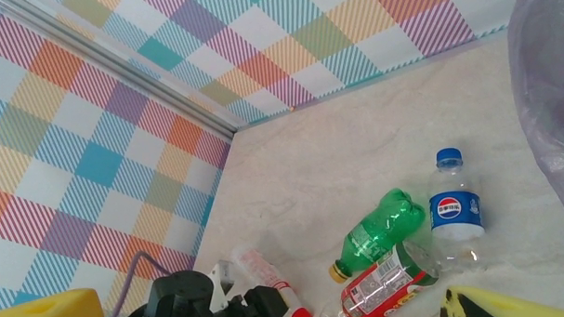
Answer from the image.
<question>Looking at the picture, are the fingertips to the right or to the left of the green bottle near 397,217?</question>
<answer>left</answer>
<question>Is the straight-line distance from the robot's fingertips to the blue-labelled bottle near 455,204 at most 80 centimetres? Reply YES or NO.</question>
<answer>YES</answer>
